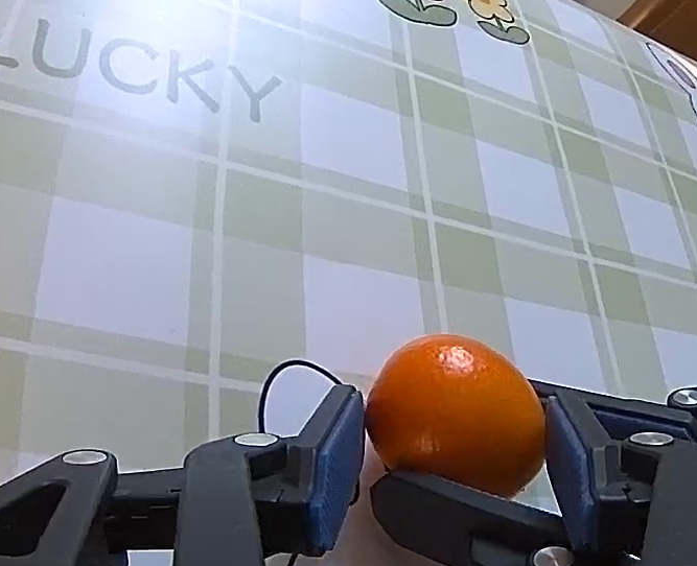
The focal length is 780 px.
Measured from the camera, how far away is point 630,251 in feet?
0.889

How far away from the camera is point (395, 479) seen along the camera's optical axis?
5.82 inches

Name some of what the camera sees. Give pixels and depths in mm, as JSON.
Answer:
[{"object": "small orange", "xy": [457, 415], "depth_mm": 146}]

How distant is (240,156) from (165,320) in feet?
0.181

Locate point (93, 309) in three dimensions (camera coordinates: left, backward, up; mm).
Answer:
(56, -166, -6)

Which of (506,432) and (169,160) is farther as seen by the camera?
(169,160)

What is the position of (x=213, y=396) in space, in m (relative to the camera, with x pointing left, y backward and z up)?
(0.030, -0.170, -0.025)

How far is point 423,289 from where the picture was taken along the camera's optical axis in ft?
0.703

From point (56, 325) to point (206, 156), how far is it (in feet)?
0.209

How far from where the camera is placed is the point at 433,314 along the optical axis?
212 mm

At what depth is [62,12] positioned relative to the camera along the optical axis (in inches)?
7.80

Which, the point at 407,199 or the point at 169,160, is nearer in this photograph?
the point at 169,160

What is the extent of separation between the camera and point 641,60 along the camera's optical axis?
1.174 feet

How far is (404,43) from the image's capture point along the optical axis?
0.870 feet

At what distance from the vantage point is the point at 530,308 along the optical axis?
23.1cm

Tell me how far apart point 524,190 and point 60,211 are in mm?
153

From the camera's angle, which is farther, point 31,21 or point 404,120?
point 404,120

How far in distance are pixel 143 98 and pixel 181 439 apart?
0.298 ft
